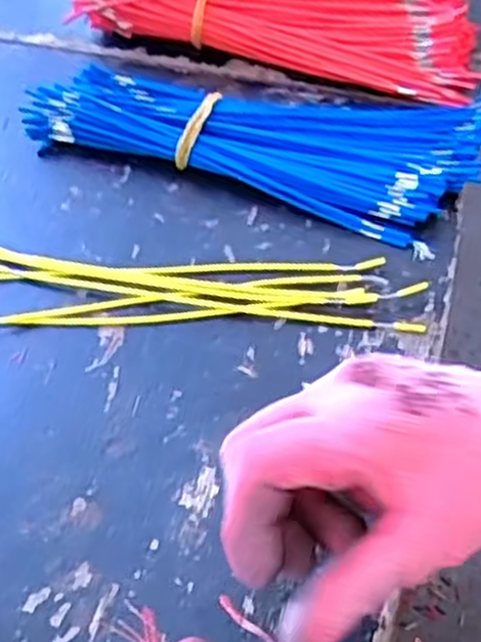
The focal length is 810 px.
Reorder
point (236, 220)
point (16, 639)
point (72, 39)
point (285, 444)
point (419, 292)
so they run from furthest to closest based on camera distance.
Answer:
point (72, 39) → point (236, 220) → point (419, 292) → point (16, 639) → point (285, 444)

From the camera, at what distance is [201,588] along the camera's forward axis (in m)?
0.333

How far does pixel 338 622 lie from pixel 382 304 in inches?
7.65

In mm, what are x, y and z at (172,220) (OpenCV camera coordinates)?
(-36, -54, 455)

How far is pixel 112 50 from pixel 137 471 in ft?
0.955

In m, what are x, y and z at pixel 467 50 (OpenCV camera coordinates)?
(0.136, -0.161, 0.495)

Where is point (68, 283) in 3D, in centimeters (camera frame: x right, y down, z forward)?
(-8.8, -1.9, 43.3)

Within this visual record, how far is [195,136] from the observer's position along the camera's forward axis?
18.25 inches

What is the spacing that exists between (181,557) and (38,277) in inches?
6.80

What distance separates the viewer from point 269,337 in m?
0.404

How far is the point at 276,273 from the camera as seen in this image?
424 mm

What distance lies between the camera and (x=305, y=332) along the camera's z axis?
1.320ft

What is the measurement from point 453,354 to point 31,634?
0.804m

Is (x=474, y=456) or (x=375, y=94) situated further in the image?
(x=375, y=94)

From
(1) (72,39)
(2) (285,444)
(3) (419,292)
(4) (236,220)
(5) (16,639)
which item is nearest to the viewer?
(2) (285,444)

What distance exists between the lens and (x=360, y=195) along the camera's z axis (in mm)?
441

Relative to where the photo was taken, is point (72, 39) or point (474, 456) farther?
point (72, 39)

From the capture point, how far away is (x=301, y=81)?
50.6 centimetres

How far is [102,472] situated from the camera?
37.0cm

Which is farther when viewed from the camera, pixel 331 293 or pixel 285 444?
pixel 331 293

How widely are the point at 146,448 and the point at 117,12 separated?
287 mm

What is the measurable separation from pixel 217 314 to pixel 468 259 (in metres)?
0.779

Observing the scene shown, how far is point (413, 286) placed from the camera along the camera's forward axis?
15.81 inches
